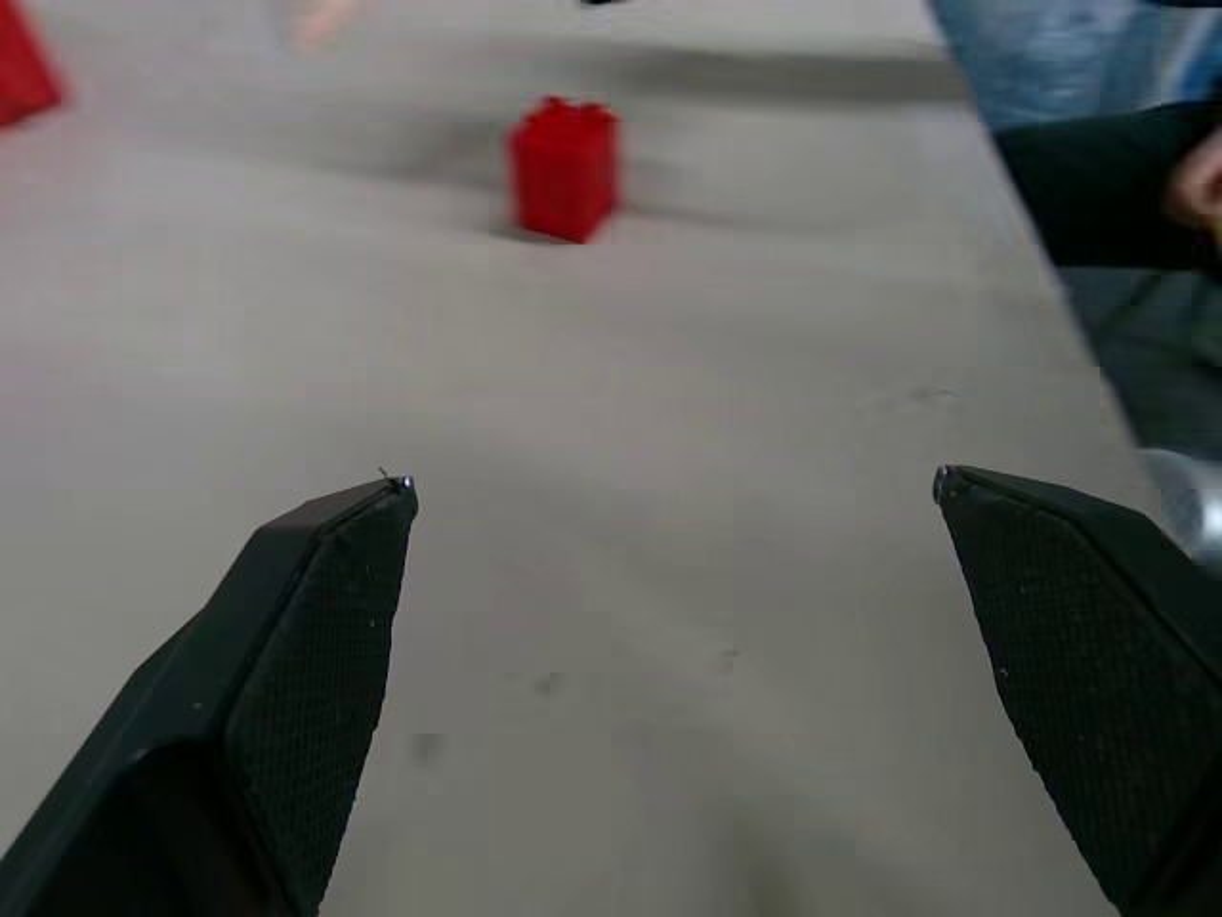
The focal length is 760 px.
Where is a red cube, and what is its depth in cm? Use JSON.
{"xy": [566, 170], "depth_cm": 26.6}
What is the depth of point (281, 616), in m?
0.065
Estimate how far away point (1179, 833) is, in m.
0.061
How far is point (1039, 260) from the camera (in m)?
0.284
